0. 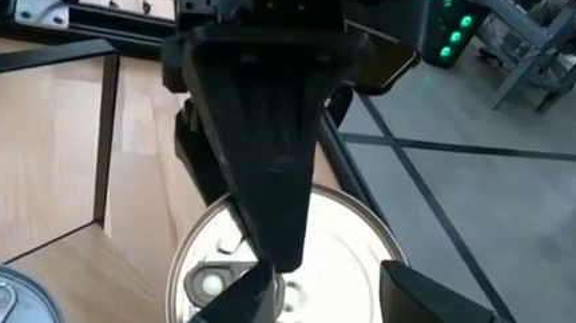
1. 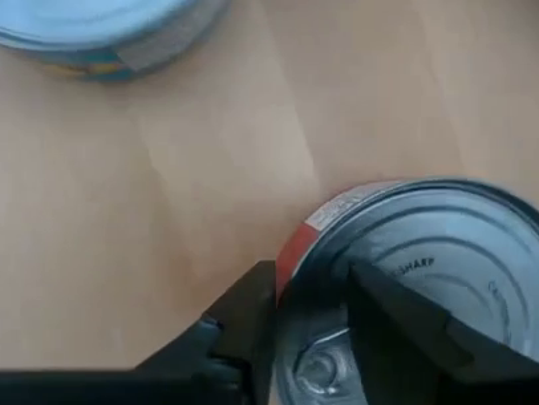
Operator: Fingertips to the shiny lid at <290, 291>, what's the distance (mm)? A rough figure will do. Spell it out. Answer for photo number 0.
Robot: forty-six millimetres
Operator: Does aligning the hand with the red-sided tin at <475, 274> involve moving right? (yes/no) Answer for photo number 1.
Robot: yes
